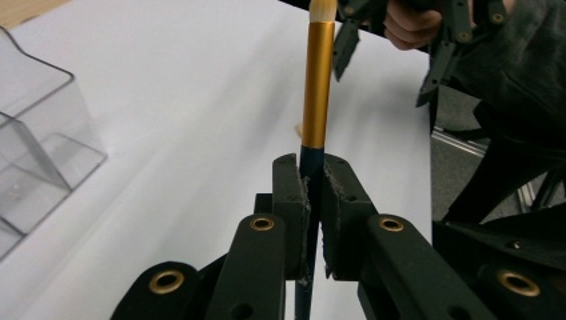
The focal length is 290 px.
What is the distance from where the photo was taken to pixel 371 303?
6.8 centimetres

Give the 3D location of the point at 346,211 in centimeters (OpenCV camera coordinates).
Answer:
(1.6, 1.3, 7.6)

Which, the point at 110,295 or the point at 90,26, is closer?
the point at 110,295

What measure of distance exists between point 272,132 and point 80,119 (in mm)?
172

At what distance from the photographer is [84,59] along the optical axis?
0.32 meters

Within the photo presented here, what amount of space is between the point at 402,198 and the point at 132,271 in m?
0.25

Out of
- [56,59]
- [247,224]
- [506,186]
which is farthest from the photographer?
[506,186]

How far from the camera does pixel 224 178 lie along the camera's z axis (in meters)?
0.27

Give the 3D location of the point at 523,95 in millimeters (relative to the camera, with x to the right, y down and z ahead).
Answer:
(278, -75, 331)

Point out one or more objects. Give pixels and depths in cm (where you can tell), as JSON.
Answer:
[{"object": "clear organizer", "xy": [40, 154]}, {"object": "gold ferrule", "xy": [318, 80], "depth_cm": 8.8}]

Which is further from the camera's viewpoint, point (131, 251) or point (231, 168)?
point (231, 168)

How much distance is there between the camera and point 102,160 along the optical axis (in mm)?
252

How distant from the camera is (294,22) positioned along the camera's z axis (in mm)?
464

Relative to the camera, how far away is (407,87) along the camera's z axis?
42.2cm

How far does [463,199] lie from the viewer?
501 millimetres

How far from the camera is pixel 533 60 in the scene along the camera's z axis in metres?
0.31

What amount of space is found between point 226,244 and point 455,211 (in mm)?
460

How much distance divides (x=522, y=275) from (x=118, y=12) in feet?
1.58
